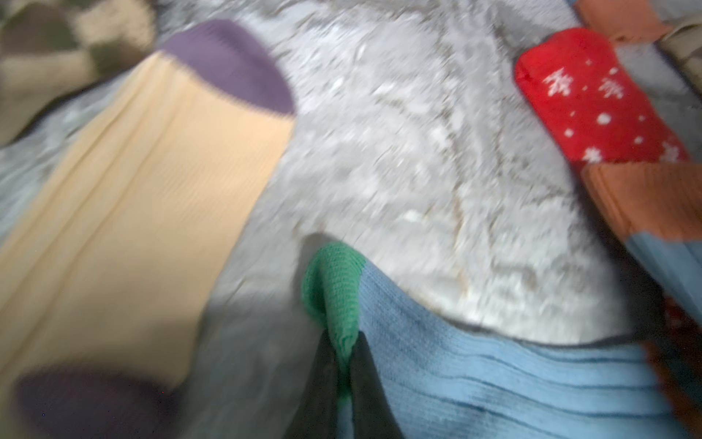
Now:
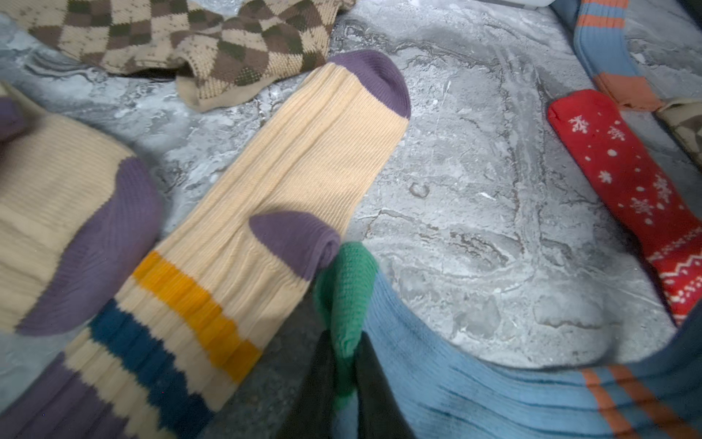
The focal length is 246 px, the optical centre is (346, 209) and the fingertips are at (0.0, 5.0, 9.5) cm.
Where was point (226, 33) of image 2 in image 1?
out of view
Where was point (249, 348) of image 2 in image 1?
out of view
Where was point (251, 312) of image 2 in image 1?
out of view
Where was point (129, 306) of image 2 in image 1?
out of view
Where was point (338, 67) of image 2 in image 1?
[164, 59]
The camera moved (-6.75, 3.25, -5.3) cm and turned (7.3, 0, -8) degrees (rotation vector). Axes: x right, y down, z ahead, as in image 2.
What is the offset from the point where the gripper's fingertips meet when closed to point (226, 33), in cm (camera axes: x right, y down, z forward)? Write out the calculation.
In image 1: out of view, so can't triangulate
Estimated depth ≈ 14.4 cm
Right of the camera ≈ -7.0 cm
Down from the camera ≈ -9.6 cm
From the fingertips = (right, down, depth) - fingertips = (-7.0, -9.6, 14.4) - (0.0, 5.0, 9.5) = (-7.0, -14.6, 4.9) cm
Between the fingers? no
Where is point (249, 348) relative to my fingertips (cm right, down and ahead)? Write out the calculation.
In image 1: out of view, so can't triangulate
Estimated depth ≈ 10.5 cm
Right of the camera ≈ -4.2 cm
Down from the camera ≈ 5.6 cm
From the fingertips = (right, down, depth) - fingertips = (-4.2, 5.6, 10.5) - (0.0, 5.0, 9.5) = (-4.2, 0.6, 1.0) cm
Between the fingers? maybe
